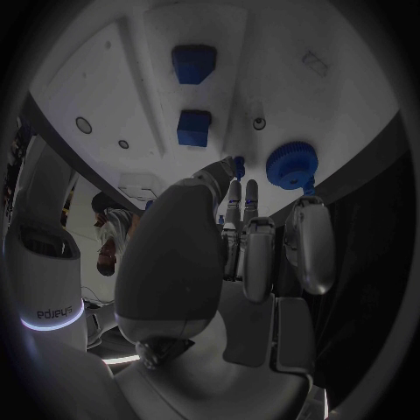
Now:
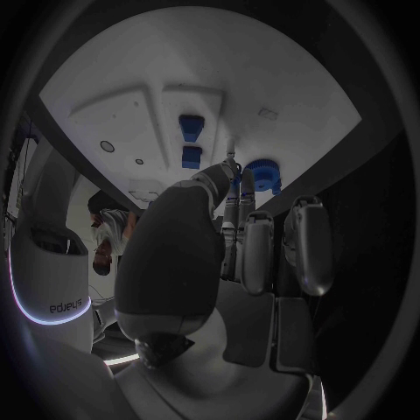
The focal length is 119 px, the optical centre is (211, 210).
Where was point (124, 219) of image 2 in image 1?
[129, 219]
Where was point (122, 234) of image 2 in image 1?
[126, 234]
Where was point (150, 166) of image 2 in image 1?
[139, 151]
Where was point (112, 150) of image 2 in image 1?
[89, 129]
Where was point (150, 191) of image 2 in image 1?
[143, 187]
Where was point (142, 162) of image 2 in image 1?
[127, 145]
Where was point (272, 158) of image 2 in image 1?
[309, 141]
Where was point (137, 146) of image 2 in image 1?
[117, 119]
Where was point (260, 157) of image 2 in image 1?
[293, 138]
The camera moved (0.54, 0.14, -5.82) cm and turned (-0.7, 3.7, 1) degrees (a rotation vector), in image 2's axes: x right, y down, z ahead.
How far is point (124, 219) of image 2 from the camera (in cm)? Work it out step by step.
Same point in image 1: (129, 219)
Lens distortion: too large to triangulate
Depth ≈ 108.5 cm
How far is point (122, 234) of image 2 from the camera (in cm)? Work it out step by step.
Same point in image 1: (126, 234)
Lens distortion: too large to triangulate
Depth ≈ 101.2 cm
